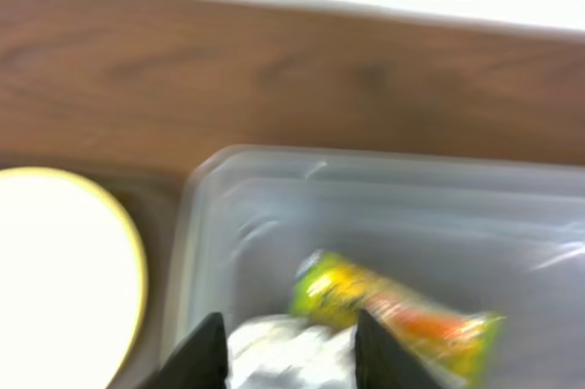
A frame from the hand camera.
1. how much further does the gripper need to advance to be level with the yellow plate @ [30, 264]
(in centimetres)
16 centimetres ahead.
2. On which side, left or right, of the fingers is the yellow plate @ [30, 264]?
The yellow plate @ [30, 264]? left.
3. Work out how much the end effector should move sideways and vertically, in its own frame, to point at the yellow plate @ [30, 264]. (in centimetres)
It's 18 centimetres left and 8 centimetres down.
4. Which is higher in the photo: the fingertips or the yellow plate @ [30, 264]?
In the photo, the yellow plate @ [30, 264] appears higher than the fingertips.
